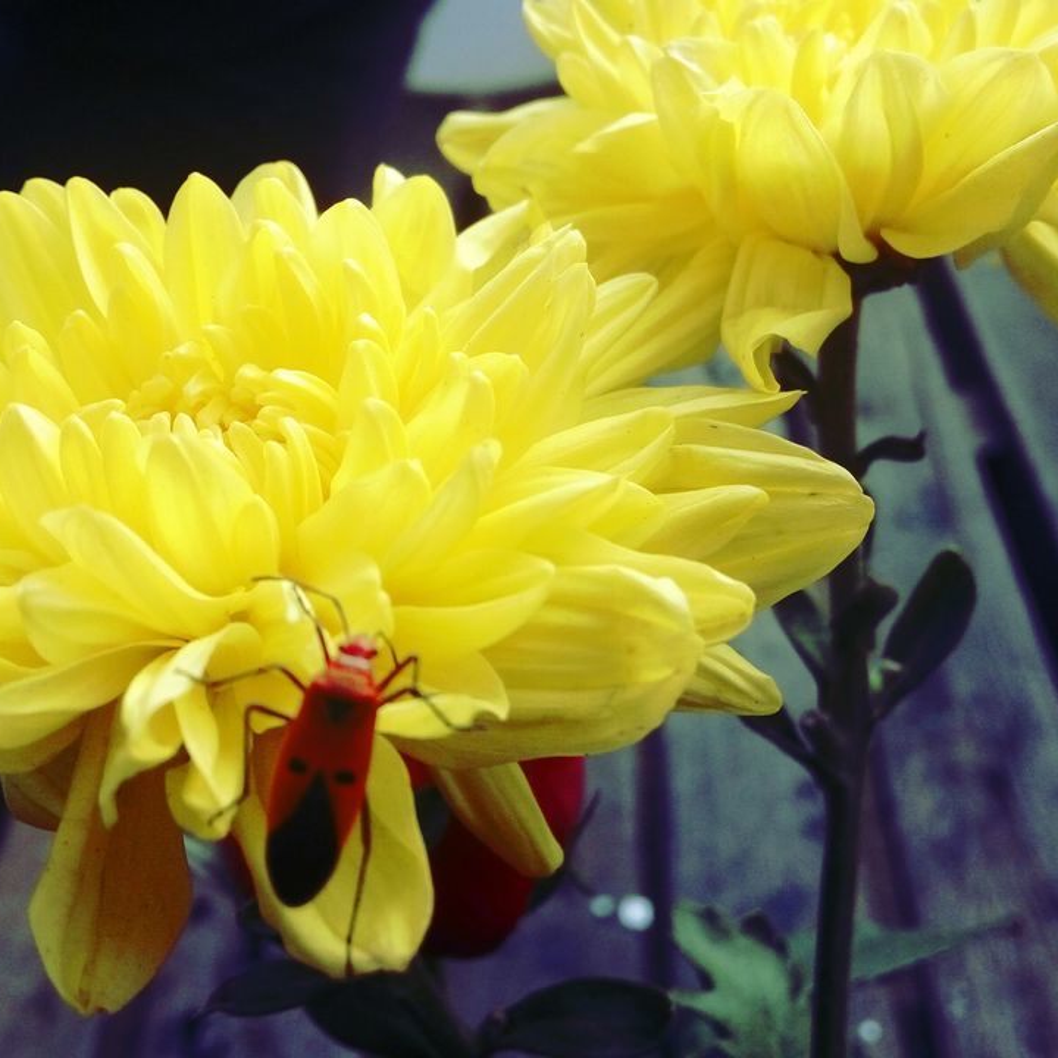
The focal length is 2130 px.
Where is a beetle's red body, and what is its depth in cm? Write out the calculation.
Pixel: (324, 772)
Opposite edges: (287, 905), (360, 635)
Apparent size = sqrt((360 - 287)^2 + (905 - 635)^2) = 280 px
True size: about 1.5 cm
Depth = focal length * true size / apparent size = 2130 * 1.5 / 280 = 11.4 cm
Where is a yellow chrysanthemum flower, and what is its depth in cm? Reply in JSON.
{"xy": [210, 475], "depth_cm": 12.0}
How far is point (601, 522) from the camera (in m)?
0.124
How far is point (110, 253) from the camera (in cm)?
13.8
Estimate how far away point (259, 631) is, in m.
0.123
